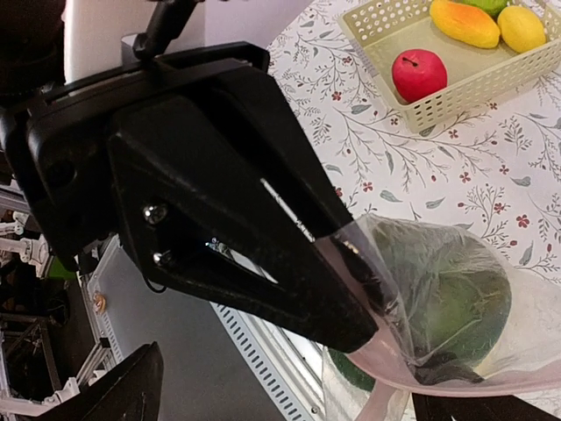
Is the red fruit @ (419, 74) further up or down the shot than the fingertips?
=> up
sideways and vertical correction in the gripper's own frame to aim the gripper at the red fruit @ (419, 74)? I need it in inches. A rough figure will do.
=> right: 7 inches and up: 4 inches
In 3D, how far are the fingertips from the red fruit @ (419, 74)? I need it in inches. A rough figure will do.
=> around 14 inches
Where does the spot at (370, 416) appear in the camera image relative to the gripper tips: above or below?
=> below
